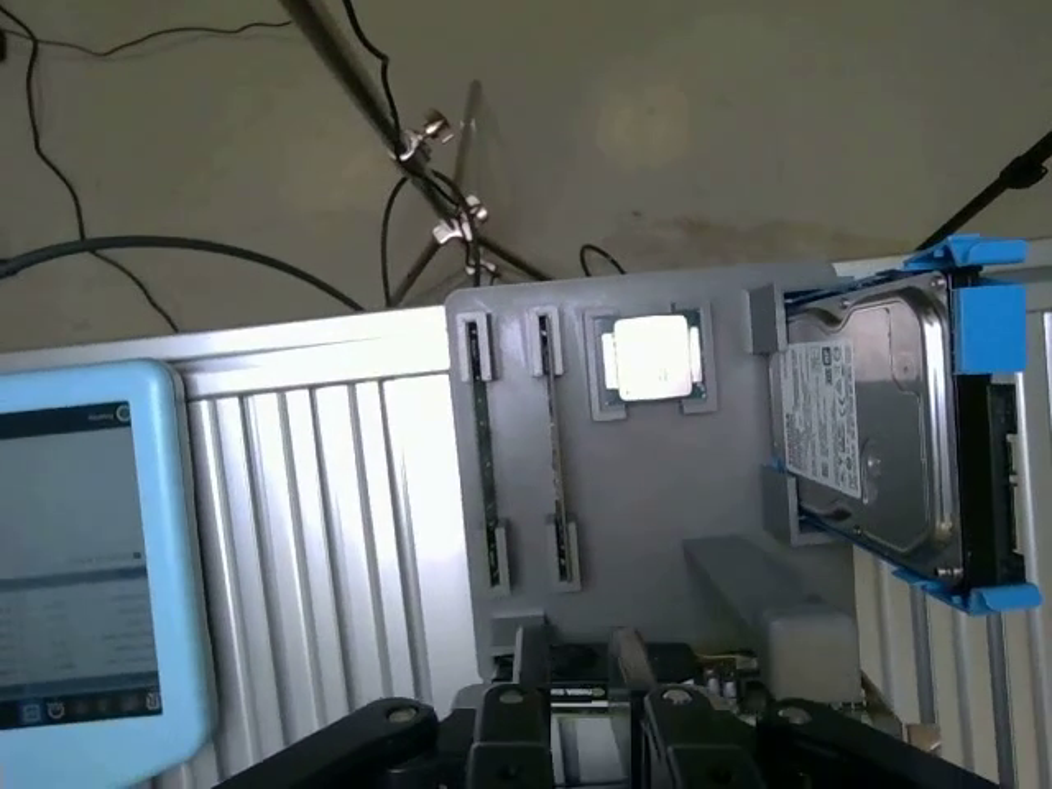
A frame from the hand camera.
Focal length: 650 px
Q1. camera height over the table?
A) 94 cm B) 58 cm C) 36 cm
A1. C

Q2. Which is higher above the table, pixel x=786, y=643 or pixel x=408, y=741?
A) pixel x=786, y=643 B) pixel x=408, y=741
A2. B

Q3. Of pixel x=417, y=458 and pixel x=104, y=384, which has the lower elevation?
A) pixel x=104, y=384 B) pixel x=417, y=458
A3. B

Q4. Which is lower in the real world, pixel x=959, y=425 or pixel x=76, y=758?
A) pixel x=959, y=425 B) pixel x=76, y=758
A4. B

